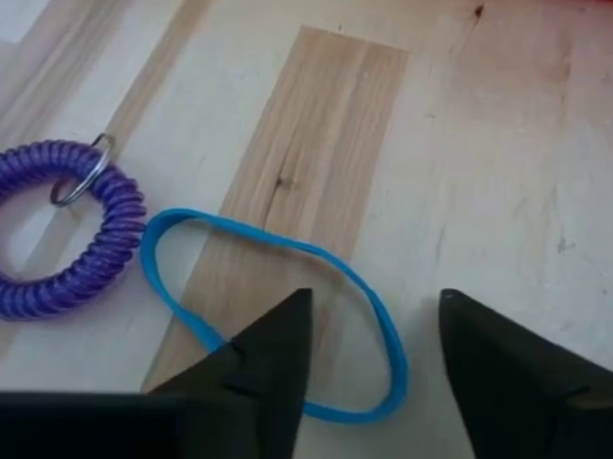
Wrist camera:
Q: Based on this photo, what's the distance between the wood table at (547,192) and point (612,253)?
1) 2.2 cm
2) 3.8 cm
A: 1
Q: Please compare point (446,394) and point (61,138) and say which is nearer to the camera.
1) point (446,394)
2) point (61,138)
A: 1
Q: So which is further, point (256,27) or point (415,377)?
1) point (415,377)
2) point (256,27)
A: 2
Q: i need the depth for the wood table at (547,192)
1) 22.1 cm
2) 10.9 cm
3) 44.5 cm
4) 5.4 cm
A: 2
